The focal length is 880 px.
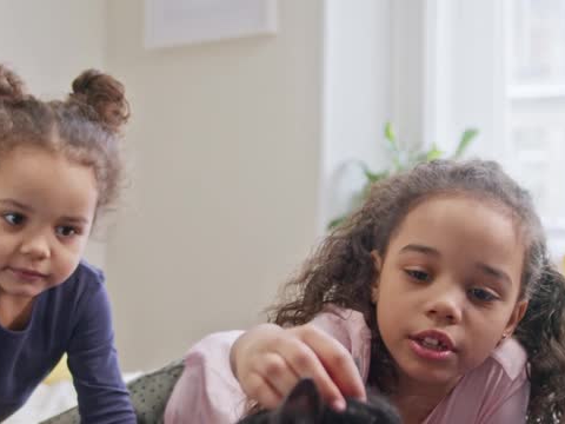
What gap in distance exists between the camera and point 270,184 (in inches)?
99.2

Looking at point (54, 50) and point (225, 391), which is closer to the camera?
point (225, 391)

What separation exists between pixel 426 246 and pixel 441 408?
253mm

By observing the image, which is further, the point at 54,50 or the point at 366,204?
the point at 54,50

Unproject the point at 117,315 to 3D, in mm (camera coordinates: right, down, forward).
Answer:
(-513, 320, 2729)

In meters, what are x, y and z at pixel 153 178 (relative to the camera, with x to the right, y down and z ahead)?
(-0.39, -0.10, 2.70)

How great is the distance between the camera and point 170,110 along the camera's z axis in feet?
8.76

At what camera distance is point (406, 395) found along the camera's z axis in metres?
1.11

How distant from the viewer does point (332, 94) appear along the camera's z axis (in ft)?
8.09

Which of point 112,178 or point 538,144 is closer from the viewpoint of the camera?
point 112,178

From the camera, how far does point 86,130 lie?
1.12 meters

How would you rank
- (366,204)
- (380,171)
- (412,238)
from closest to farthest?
(412,238), (366,204), (380,171)

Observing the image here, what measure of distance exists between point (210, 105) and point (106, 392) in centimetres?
156

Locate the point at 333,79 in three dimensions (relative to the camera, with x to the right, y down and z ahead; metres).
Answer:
(0.14, -0.37, 2.48)

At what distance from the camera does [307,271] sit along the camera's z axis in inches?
48.5

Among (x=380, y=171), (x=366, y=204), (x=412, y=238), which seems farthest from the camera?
(x=380, y=171)

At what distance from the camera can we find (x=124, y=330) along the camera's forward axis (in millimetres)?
2722

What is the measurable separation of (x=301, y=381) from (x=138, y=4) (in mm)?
2360

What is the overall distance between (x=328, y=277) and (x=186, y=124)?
60.7 inches

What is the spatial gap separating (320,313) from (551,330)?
0.31 meters

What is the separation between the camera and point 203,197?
8.60 feet

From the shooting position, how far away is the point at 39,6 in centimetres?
251

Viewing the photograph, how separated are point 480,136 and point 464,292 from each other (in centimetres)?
174
